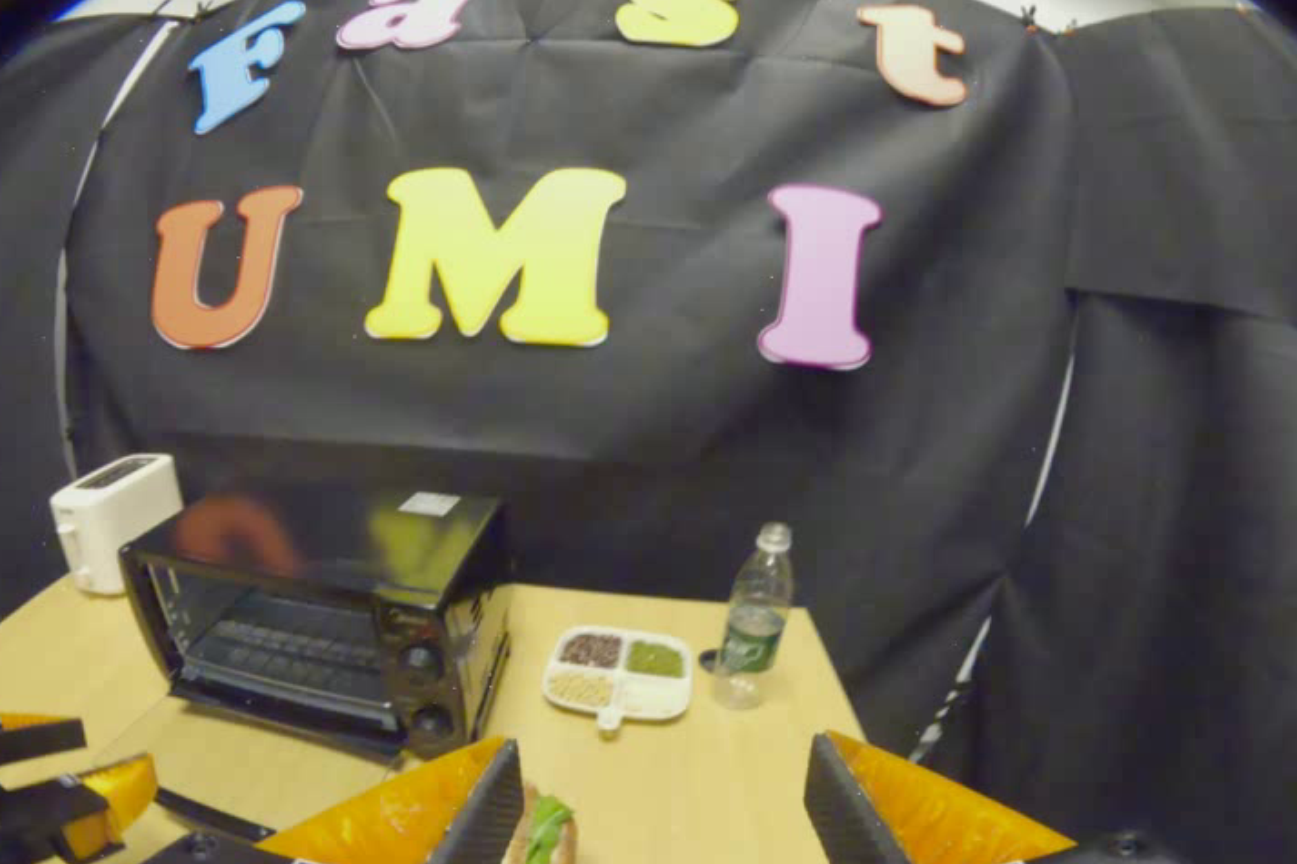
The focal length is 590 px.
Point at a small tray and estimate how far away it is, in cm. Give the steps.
Position in the image: (637, 693)
Endpoints: (544, 673), (690, 691)
Size in pixels = √((690 − 544)² + (691 − 673)²) = 147 px
Actual size ≈ 15.2 cm
Depth = focal length × actual size ÷ size in pixels = 590 × 15.2 ÷ 147 = 61.0 cm
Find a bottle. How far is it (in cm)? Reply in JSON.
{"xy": [766, 575], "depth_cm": 54.9}
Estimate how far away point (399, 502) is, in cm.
56.7
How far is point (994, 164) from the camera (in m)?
0.655
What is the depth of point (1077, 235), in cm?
65.3
